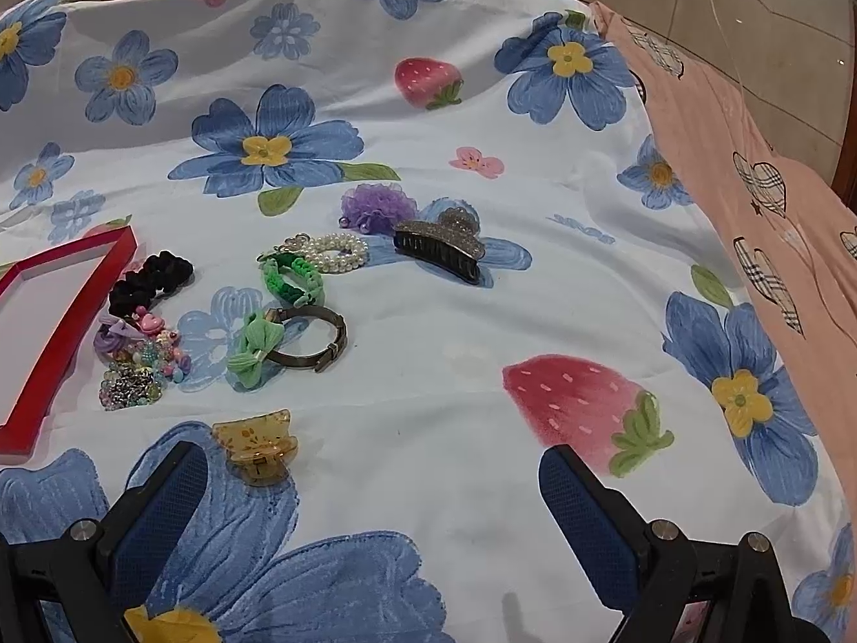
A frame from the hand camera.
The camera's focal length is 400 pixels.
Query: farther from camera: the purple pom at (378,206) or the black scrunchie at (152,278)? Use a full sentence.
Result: Of the purple pom at (378,206) and the black scrunchie at (152,278), the more remote from the camera is the purple pom.
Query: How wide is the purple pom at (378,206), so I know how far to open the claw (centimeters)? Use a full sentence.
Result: The real width of the purple pom at (378,206) is roughly 7.8 centimeters.
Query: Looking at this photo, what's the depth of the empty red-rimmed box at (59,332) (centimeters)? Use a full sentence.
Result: The depth of the empty red-rimmed box at (59,332) is 25.2 centimeters.
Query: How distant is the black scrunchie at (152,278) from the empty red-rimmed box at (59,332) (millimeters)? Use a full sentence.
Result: The distance of the empty red-rimmed box at (59,332) from the black scrunchie at (152,278) is about 98 millimeters.
